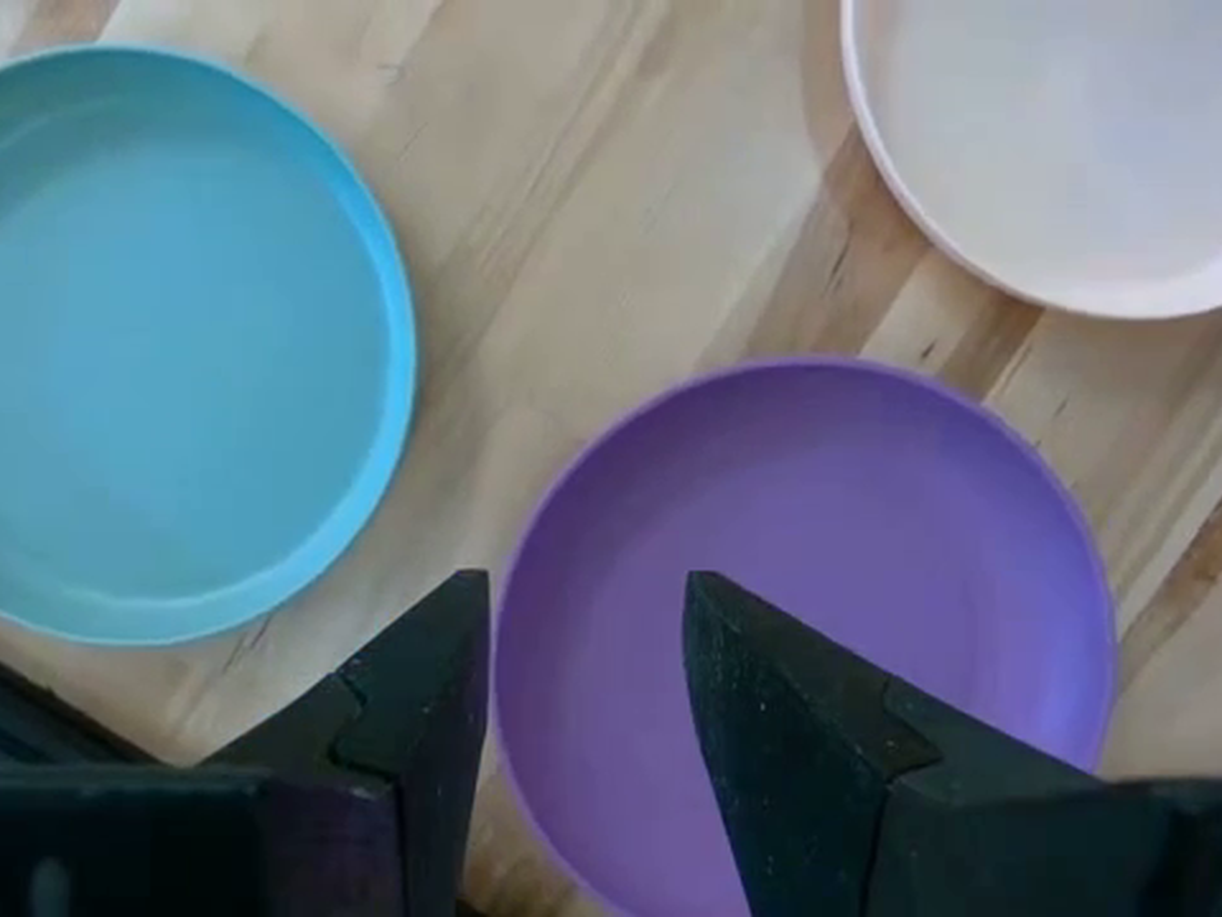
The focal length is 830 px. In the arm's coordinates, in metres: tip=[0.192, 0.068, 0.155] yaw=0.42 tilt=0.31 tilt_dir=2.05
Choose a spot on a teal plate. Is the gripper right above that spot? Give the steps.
Teal plate: at (123, 334)
Spot straight below the gripper: (565, 510)
Offset right in the image ≈ -0.145 m
Offset up in the image ≈ 0.057 m
Image right, in the arm's axes = (cos(yaw), sin(yaw)) = (cos(0.42), sin(0.42)) = (0.913, 0.408)
Image up, in the arm's axes = (-sin(yaw), cos(yaw)) = (-0.408, 0.913)
Move = offset right × image right + offset up × image up = -0.145 × (0.913, 0.408) + 0.057 × (-0.408, 0.913) = (-0.156, -0.007) m
New position = tip + move = (0.192, 0.068) + (-0.156, -0.007) = (0.036, 0.061) m
Distance to move = √((-0.156)² + (-0.007)²) = 0.156 m
Lined up (within 0.02 m)? 0.156 ≥ 0.02, so no
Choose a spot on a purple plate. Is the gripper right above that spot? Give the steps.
Purple plate: at (861, 523)
Spot straight below the gripper: (565, 510)
Offset right in the image ≈ 0.100 m
Offset up in the image ≈ -0.006 m
Image right, in the arm's axes = (cos(yaw), sin(yaw)) = (cos(0.42), sin(0.42)) = (0.913, 0.408)
Image up, in the arm's axes = (-sin(yaw), cos(yaw)) = (-0.408, 0.913)
Move = offset right × image right + offset up × image up = 0.100 × (0.913, 0.408) + (-0.006) × (-0.408, 0.913) = (0.094, 0.035) m
New position = tip + move = (0.192, 0.068) + (0.094, 0.035) = (0.286, 0.103) m
Distance to move = √(0.094² + 0.035²) = 0.100 m
Lined up (within 0.02 m)? 0.100 ≥ 0.02, so no
